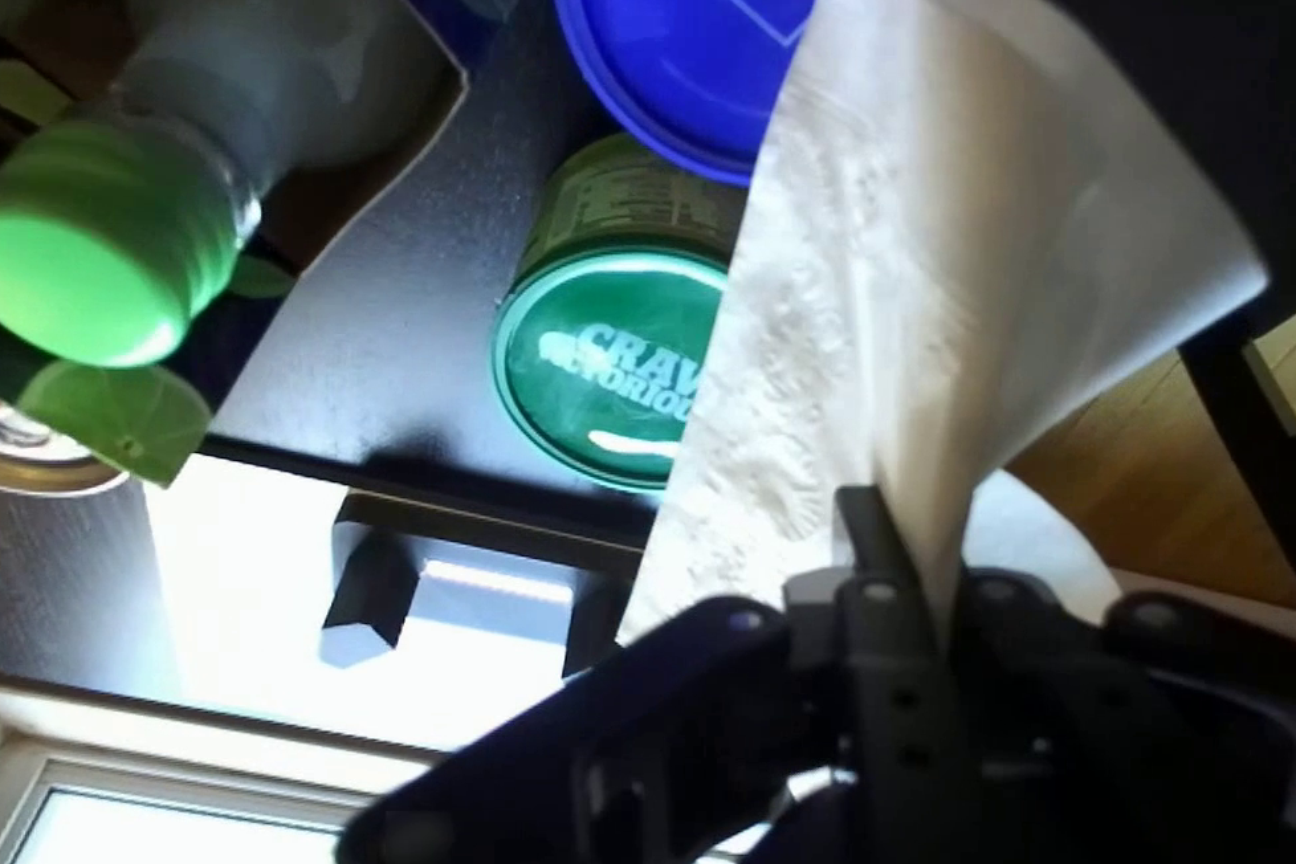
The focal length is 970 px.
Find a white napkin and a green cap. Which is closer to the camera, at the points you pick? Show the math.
White napkin: pixel (991, 248), depth ~ 14.5 cm
Green cap: pixel (90, 239), depth ~ 11.1 cm
Comparison: 11.1 < 14.5
Closer: green cap
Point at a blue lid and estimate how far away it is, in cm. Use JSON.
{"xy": [685, 20], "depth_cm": 19.2}
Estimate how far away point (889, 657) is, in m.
0.106
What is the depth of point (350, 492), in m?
0.390
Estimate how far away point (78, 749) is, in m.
1.078
